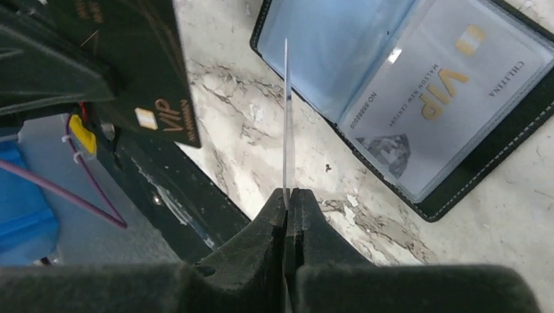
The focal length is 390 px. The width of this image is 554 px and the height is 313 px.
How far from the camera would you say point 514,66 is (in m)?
0.14

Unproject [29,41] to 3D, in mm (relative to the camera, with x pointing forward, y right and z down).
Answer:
(149, -91, -43)

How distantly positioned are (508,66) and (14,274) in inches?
6.49

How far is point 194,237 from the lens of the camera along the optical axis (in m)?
0.39

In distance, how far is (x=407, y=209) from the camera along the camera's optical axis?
20.9cm

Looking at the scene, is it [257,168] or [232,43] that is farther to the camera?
[257,168]

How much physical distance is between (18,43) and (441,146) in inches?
7.02

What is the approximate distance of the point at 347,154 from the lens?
227 millimetres

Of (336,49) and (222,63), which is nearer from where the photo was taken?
(336,49)

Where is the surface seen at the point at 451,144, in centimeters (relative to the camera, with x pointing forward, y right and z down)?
(17.1, 8.0, -0.6)

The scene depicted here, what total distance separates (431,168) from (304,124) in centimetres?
8.9

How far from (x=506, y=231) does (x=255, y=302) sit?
6.42 inches

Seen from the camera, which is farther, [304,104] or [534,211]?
[304,104]

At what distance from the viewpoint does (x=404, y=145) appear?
0.615 feet

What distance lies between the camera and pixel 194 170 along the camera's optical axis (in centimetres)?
35.4

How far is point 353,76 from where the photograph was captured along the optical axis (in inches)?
7.72

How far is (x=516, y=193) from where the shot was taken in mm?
166
